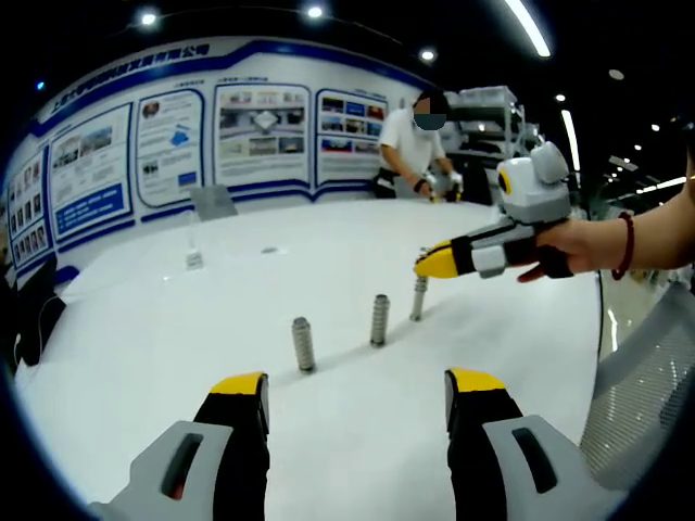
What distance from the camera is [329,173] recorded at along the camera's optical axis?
231.3 centimetres

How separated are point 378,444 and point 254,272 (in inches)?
13.69

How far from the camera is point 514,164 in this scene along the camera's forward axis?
159mm

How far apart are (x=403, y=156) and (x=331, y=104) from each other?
1.257 meters

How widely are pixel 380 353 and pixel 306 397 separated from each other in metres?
0.088

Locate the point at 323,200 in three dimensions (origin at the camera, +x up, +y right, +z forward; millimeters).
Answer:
(708, -313, 2400)

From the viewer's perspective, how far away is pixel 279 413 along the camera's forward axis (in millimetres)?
151

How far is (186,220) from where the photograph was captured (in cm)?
168.2

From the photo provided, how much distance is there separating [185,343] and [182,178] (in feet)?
6.648

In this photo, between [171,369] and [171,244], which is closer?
[171,369]

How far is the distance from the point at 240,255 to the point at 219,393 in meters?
0.447

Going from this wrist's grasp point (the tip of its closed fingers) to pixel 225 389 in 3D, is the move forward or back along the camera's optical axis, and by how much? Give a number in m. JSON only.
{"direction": "back", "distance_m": 0.037}

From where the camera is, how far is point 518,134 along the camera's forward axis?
82.70 inches

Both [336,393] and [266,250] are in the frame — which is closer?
[336,393]

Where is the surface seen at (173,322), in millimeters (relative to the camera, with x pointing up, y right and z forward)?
(-78, -245, 238)

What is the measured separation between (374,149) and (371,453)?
110.98 inches

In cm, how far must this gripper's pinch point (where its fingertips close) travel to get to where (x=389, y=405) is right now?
7.8

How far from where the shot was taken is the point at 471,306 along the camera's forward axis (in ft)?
0.968

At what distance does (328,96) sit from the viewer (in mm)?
1934

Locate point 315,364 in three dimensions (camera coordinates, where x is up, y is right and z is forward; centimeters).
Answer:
(-9.5, -3.5, 20.6)

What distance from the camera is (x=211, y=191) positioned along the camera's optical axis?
1.236m

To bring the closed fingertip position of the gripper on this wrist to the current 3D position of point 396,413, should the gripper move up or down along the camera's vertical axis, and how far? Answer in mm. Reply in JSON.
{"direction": "down", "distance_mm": 59}

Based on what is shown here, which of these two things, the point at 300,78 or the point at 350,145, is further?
the point at 350,145

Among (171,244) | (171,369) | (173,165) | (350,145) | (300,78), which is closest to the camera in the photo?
(171,369)

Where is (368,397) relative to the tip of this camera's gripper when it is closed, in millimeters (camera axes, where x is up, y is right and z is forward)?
(-52, 10, 55)

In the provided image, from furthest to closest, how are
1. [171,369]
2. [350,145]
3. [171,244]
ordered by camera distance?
1. [350,145]
2. [171,244]
3. [171,369]

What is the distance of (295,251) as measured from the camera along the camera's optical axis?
498mm
